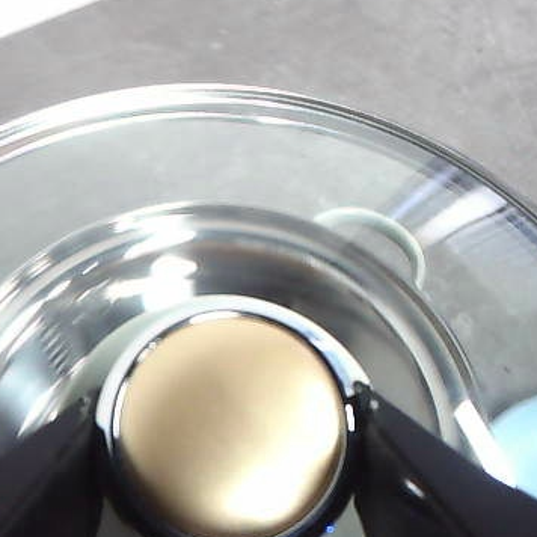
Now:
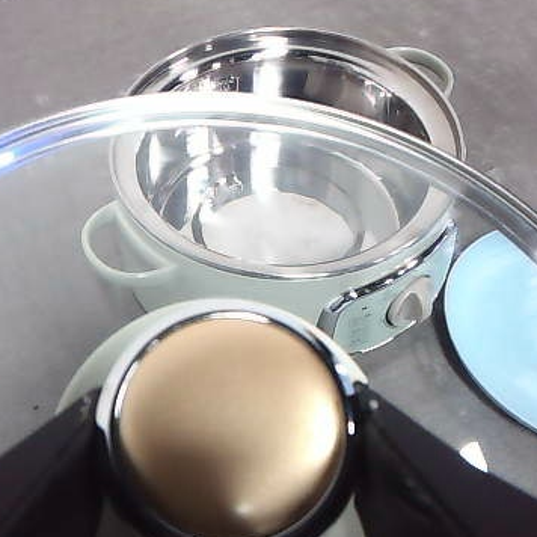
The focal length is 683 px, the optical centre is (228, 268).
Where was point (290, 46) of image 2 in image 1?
[184, 230]
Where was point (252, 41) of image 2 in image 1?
[128, 233]
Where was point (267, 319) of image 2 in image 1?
moved
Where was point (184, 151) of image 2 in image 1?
hidden
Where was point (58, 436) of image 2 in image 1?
on the gripper
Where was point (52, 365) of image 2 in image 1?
out of view
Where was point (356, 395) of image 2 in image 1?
on the gripper
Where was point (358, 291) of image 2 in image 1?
out of view
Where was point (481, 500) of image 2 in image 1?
on the gripper
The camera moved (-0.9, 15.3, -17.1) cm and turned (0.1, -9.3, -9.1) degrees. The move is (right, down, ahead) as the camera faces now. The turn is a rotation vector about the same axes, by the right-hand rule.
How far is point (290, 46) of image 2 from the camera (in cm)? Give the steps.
Same point in image 1: (184, 230)
Lens distortion: small
With the camera's turn undone = (184, 230) rotated by (-0.1, 9.3, 9.1) degrees = (301, 233)
Shift in y = 233 - 46 = 187 px
Pixels from centre = 233 - 268 = -35 px
Depth = (focal length * move down - pixels from centre * move ahead) / shift = (683 * 15.3 - (-35) * (-17.1)) / 187 = (10449.9 - 598.5) / 187 = 9851.4 / 187 = 52.7 cm
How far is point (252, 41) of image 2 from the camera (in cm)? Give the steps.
Same point in image 1: (128, 233)
Lens distortion: small
With the camera's turn undone = (128, 233) rotated by (-0.1, 9.3, 9.1) degrees = (246, 228)
Shift in y = 228 - 41 = 187 px
Pixels from centre = 228 - 268 = -40 px
Depth = (focal length * move down - pixels from centre * move ahead) / shift = (683 * 15.3 - (-40) * (-17.1)) / 187 = (10449.9 - 684) / 187 = 9765.9 / 187 = 52.2 cm
